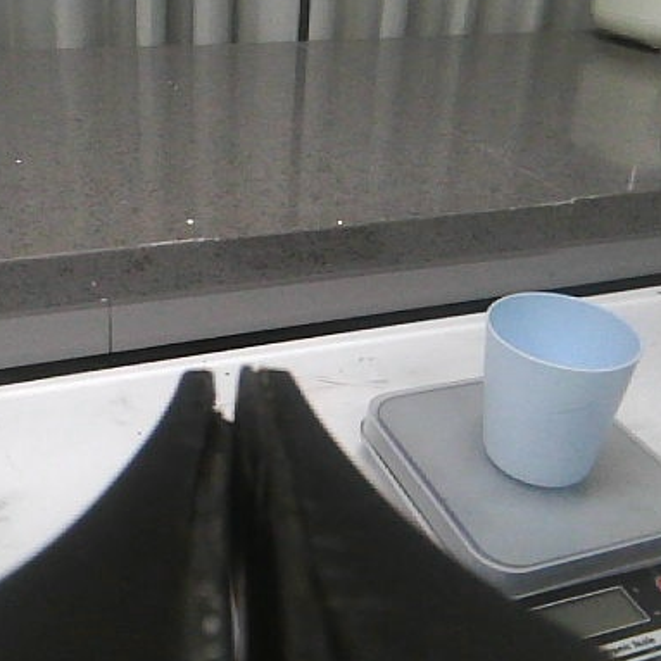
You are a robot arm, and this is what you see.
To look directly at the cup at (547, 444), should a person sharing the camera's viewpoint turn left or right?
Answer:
Right.
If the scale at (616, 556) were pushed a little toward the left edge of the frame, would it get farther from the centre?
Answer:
No.
